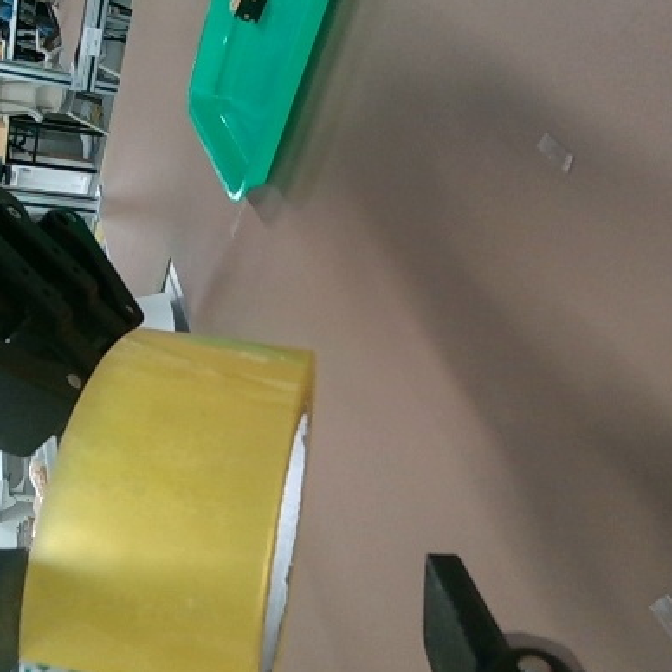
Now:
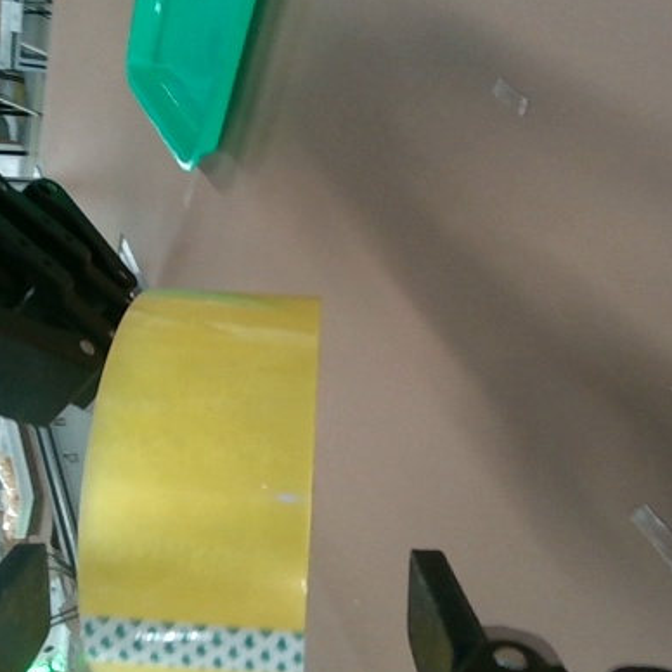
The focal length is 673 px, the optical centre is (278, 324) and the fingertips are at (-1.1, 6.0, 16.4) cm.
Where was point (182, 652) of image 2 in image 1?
out of view
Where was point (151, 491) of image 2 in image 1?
[104, 538]
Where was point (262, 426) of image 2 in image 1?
[220, 479]
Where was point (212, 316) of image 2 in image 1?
[193, 361]
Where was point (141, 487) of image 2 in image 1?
[94, 533]
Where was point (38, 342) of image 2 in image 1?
[22, 372]
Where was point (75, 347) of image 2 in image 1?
[60, 380]
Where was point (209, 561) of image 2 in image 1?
[155, 619]
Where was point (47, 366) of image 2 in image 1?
[30, 397]
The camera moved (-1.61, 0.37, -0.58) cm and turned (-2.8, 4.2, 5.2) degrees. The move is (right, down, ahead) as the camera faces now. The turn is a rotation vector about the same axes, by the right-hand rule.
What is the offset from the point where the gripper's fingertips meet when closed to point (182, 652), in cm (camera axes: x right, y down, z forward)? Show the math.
Match in image 1: out of view, so can't triangulate
Estimated depth ≈ 14.7 cm
Right of the camera = (x - centre x) · depth / focal length = (182 - 278) · 14.7 / 673 = -2.1 cm
Down from the camera = (y - centre y) · depth / focal length = (652 - 324) · 14.7 / 673 = 7.2 cm
Offset = (right, down, depth) - fingertips = (-2.1, 7.2, 14.7) - (-1.1, 6.0, 16.4) = (-1.0, 1.2, -1.7) cm
If I closed now, would that point be between the fingertips? maybe
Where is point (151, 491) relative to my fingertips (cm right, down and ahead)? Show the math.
Match in image 1: (104, 538)
Lens distortion: small
Without the rotation = (104, 538) rotated by (2.8, -4.2, -5.2) degrees = (72, 523)
Parallax in x = 72 - 151 = -79 px
Pixels from centre = 72 - 278 = -206 px
Depth = (focal length · move right - pixels from centre · move ahead) / parallax = (673 · (-1.61) - (-206) · (-0.58)) / (-79) = (-1083.53 - 119.48) / (-79) = -1203.01 / (-79) = 15.2 cm
Right of the camera = (x - centre x) · depth / focal length = (151 - 278) · 15.2 / 673 = -2.9 cm
Down from the camera = (y - centre y) · depth / focal length = (491 - 324) · 15.2 / 673 = 3.8 cm
Offset = (right, down, depth) - fingertips = (-2.9, 3.8, 15.2) - (-1.1, 6.0, 16.4) = (-1.8, -2.2, -1.2) cm
If I closed now, would that point be between the fingertips? no
